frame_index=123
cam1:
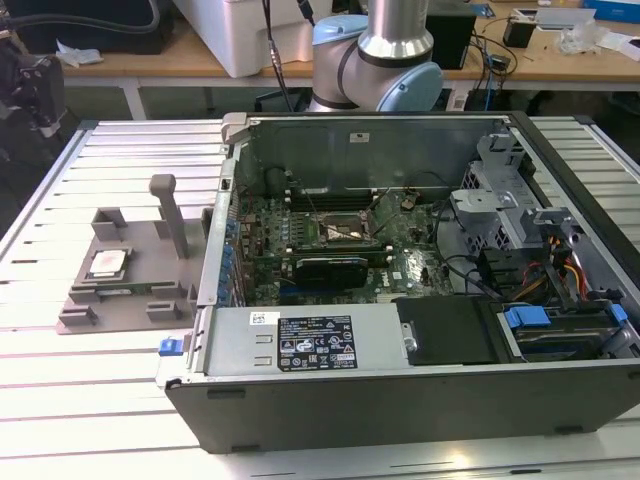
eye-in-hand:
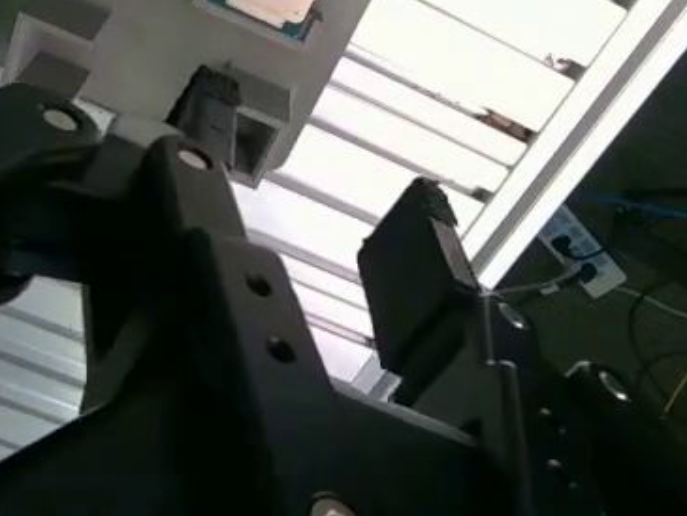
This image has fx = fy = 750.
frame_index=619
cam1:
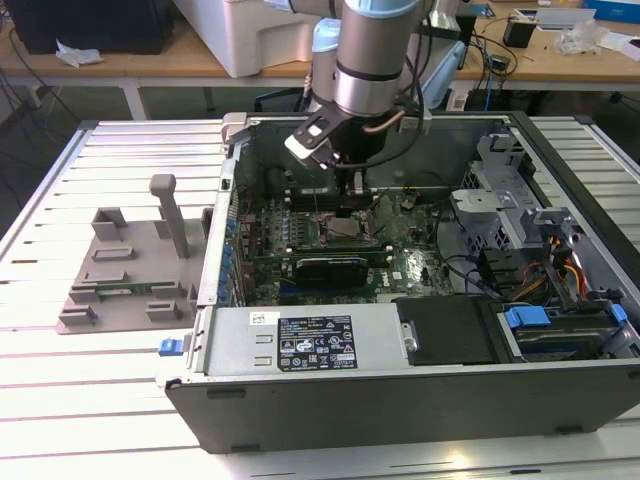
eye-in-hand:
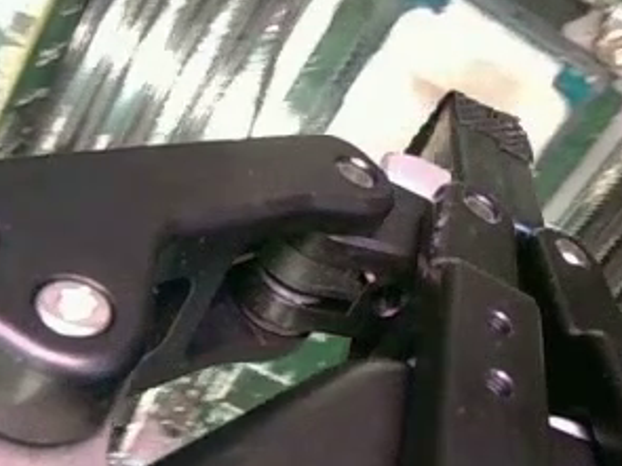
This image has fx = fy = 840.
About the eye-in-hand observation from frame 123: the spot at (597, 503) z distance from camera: 9.0cm
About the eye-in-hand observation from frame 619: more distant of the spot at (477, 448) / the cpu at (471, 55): the cpu at (471, 55)
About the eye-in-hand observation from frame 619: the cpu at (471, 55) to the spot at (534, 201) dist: 4.5cm
